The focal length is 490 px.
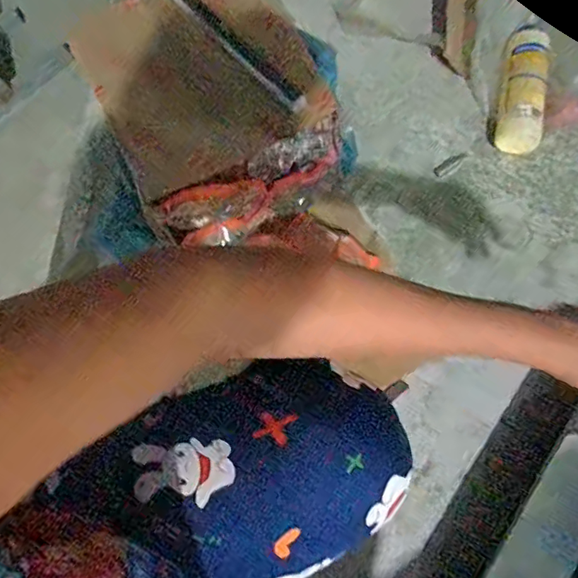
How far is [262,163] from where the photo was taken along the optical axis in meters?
0.63

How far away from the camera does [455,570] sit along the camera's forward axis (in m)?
0.55

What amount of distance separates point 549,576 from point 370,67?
713mm

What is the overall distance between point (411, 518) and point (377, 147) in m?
0.51

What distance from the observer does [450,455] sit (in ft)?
2.03

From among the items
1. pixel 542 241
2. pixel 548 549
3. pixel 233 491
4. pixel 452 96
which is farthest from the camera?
pixel 452 96

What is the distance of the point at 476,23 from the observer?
739 mm

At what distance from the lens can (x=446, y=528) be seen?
0.58 meters

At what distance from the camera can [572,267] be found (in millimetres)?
662

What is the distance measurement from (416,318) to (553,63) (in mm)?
571

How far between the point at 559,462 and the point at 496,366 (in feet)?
0.44

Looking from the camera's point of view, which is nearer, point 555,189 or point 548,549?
point 548,549

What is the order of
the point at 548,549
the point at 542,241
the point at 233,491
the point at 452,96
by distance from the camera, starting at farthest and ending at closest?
the point at 452,96, the point at 542,241, the point at 548,549, the point at 233,491

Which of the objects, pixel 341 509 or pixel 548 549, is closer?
pixel 341 509

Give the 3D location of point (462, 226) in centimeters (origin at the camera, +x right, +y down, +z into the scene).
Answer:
(24.6, -8.8, 70.2)

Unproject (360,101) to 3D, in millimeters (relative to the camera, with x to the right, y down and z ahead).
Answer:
(110, -288, 760)

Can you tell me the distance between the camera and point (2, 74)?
102.3 centimetres

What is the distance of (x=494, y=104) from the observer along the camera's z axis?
2.399ft

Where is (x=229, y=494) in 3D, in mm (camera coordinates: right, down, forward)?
(-36, 125, 301)

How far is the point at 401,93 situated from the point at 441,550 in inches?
25.12

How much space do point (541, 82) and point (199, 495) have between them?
0.70 meters

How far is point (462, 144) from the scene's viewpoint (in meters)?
0.74

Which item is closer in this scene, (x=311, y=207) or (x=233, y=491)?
(x=233, y=491)
